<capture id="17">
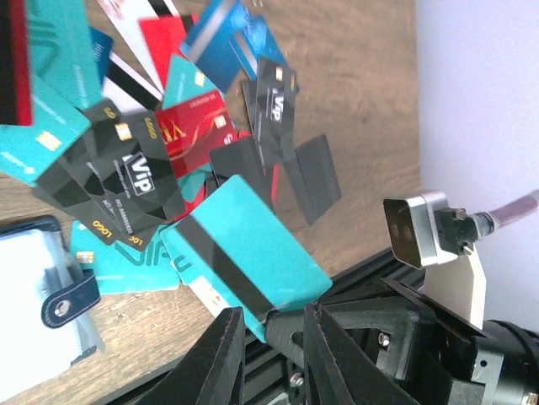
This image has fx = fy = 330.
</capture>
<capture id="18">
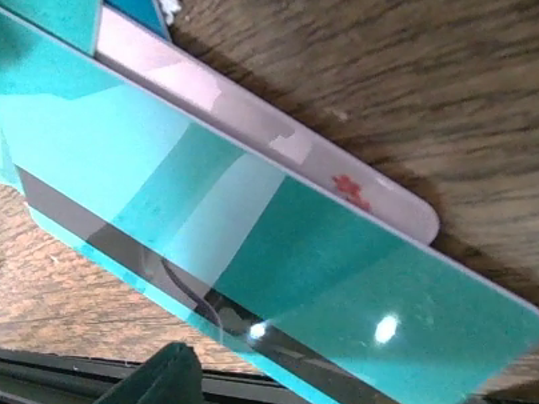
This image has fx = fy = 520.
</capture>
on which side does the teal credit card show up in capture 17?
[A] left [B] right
[A] left
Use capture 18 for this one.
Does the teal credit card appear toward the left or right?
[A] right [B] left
[A] right
